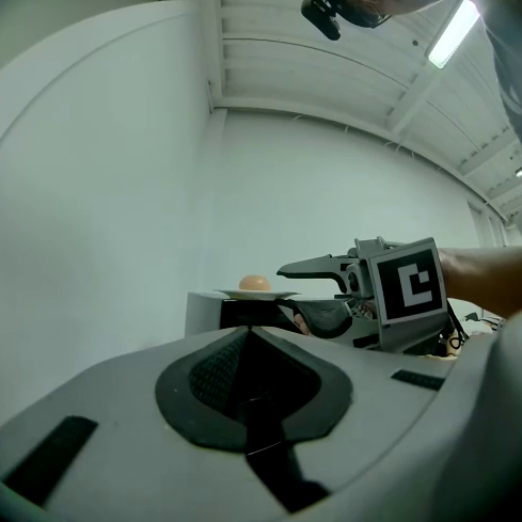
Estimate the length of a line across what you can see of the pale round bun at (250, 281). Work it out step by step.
Actual size: about 5.0 cm
Opposite edges: (240, 281), (269, 283)
Size in pixels = sqrt((269 - 240)^2 + (283 - 281)^2) = 29 px
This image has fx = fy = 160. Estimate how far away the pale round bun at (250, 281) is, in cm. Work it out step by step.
Distance = focal length * actual size / size in pixels = 160 * 5.0 / 29 = 27.6 cm
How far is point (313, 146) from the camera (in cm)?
125.7
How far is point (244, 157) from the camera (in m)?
1.205
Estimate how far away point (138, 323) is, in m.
0.515
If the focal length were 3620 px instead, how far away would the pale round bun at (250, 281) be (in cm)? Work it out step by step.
Distance = focal length * actual size / size in pixels = 3620 * 5.0 / 29 = 624.1 cm
